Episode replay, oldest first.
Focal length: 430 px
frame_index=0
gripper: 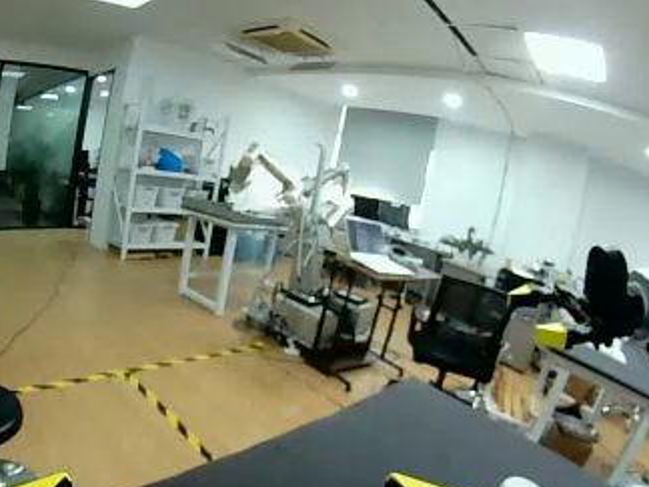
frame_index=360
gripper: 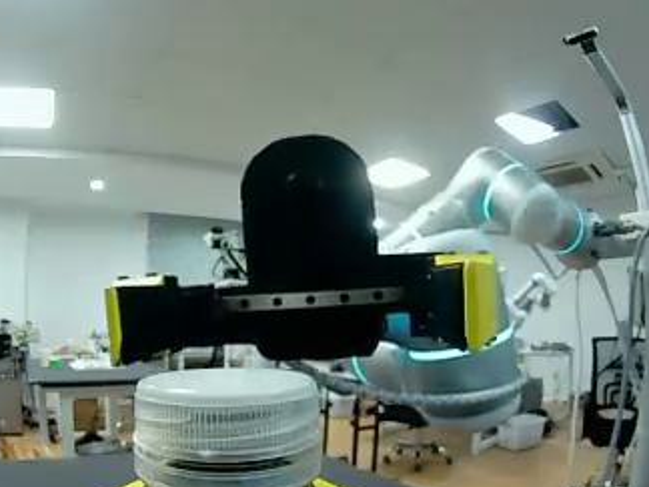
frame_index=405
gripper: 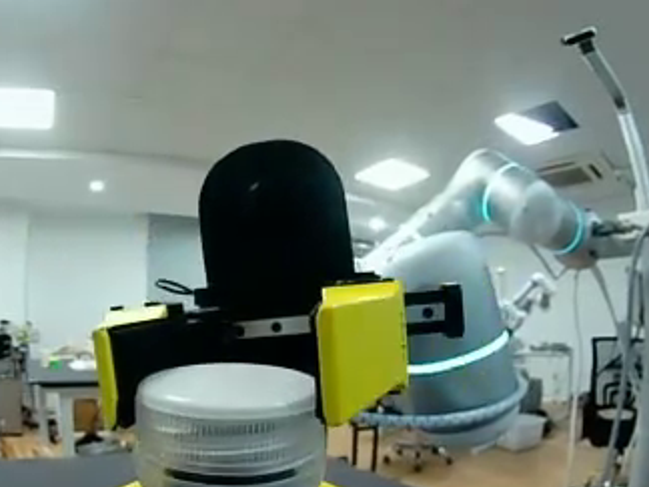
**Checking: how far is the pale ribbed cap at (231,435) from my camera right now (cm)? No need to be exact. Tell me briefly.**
7 centimetres or so.

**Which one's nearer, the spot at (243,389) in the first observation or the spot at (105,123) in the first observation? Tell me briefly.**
The spot at (243,389) in the first observation, I think.

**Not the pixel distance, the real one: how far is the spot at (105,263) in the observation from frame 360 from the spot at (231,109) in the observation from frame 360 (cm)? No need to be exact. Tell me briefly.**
Roughly 225 centimetres in a straight line.

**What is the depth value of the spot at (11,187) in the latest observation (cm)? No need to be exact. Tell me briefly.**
Approximately 301 centimetres.

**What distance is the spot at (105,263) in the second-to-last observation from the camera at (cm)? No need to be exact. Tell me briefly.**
About 387 centimetres from the camera.

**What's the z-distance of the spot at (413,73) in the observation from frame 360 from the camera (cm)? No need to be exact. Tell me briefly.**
Roughly 243 centimetres.

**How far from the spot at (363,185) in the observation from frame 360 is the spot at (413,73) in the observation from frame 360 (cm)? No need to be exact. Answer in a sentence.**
I'd say 248 centimetres.

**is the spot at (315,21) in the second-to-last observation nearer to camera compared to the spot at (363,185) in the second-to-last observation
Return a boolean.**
False

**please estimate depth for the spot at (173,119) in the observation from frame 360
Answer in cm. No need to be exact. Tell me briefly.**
273 centimetres from the camera.

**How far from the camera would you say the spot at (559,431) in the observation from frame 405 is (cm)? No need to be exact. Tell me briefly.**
362 centimetres, roughly.

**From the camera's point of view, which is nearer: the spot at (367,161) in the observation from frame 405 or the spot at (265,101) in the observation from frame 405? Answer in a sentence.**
The closer one is the spot at (265,101) in the observation from frame 405.

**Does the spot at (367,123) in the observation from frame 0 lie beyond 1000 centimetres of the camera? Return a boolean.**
False

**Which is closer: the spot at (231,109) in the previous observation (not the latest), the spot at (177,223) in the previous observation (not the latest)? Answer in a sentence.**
The spot at (231,109) in the previous observation (not the latest) is nearer.

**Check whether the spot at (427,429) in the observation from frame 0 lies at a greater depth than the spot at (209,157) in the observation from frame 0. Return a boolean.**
False

